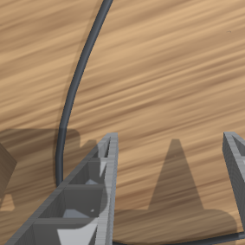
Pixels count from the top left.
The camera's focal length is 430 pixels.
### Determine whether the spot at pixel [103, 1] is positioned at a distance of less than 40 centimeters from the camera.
yes

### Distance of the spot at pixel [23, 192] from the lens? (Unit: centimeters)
27.3 centimeters from the camera.

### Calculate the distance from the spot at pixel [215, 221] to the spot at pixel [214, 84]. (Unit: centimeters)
They're about 9.8 centimeters apart.

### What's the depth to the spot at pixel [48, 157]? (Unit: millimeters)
259 millimeters from the camera.

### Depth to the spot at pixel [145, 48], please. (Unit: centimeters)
22.3 centimeters from the camera.

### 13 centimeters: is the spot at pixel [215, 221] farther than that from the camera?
yes

